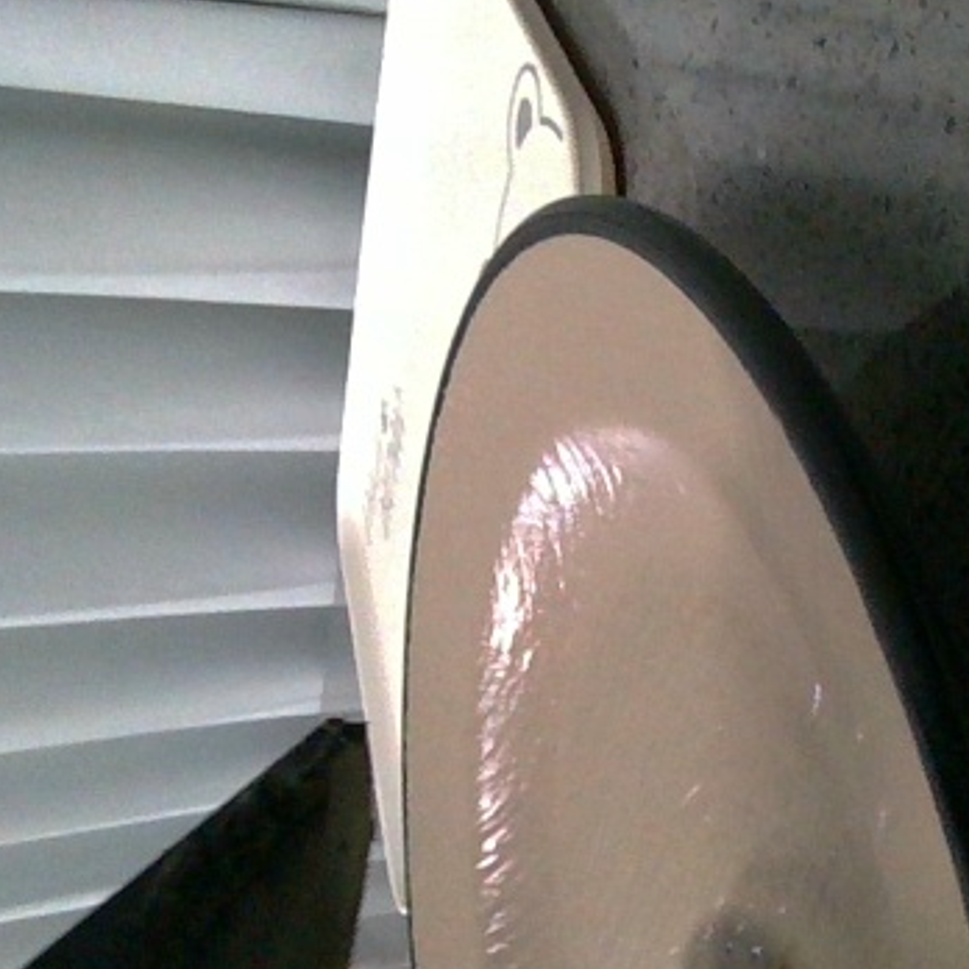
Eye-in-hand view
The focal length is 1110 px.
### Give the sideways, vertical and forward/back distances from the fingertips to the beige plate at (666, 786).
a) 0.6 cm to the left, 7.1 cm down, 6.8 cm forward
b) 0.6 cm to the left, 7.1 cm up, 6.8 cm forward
a

